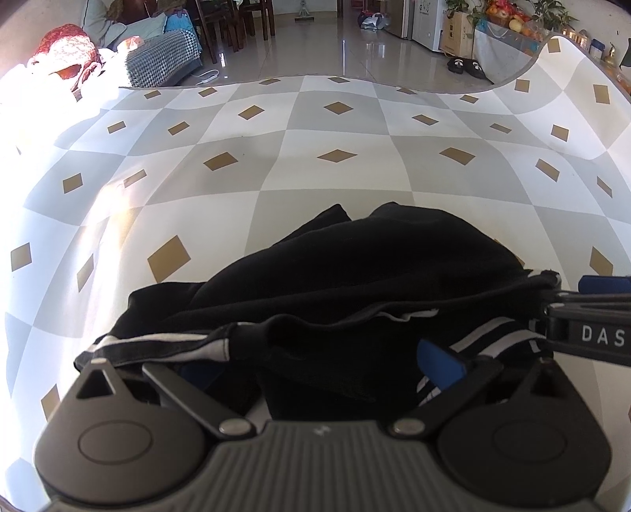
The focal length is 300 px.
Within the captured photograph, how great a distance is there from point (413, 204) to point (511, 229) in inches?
4.75

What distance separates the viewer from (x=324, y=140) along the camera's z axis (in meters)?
0.424

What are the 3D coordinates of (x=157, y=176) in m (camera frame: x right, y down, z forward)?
(-0.261, -0.151, 0.395)

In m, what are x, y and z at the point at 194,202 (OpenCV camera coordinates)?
(-0.154, -0.084, 0.326)

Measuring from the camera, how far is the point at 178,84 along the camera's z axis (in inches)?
52.74

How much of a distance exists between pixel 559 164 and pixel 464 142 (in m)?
0.192

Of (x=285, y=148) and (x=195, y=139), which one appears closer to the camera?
(x=285, y=148)

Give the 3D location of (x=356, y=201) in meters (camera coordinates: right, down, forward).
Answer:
(0.037, -0.075, 0.306)

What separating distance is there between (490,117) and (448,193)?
1.366 ft

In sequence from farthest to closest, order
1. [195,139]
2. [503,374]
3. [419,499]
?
[195,139], [503,374], [419,499]

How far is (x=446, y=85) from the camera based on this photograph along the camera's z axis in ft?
4.375

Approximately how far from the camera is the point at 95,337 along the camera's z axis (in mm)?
236

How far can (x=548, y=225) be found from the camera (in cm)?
28.5

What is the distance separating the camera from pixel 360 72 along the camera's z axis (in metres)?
1.472

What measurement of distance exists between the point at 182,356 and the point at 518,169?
0.461 metres

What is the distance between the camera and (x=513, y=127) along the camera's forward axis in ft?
1.594

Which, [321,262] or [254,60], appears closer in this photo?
[321,262]

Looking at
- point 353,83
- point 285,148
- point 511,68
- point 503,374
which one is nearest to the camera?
point 503,374

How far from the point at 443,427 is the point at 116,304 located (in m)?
0.311

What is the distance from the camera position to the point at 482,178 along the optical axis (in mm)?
330

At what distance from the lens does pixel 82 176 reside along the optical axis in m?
0.410

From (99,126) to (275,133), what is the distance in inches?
18.68

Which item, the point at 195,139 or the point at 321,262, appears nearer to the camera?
the point at 321,262
